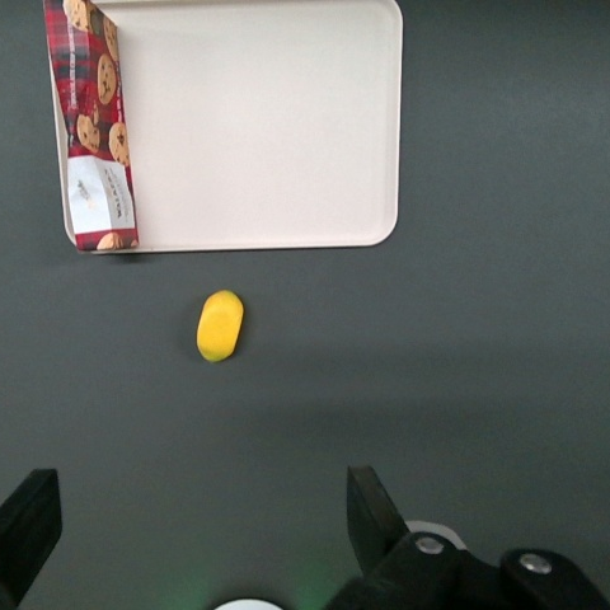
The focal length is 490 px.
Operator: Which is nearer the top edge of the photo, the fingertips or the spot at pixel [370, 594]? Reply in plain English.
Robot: The fingertips are nearer the top of the photo than the spot at pixel [370, 594].
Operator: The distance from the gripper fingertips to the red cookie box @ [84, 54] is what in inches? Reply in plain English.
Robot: That's about 16.9 in.
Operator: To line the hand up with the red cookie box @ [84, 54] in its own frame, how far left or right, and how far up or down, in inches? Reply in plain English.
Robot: It's 5.0 in left and 9.4 in up in the gripper's frame.
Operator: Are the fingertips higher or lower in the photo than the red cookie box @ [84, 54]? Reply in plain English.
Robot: The fingertips are lower in the photo.
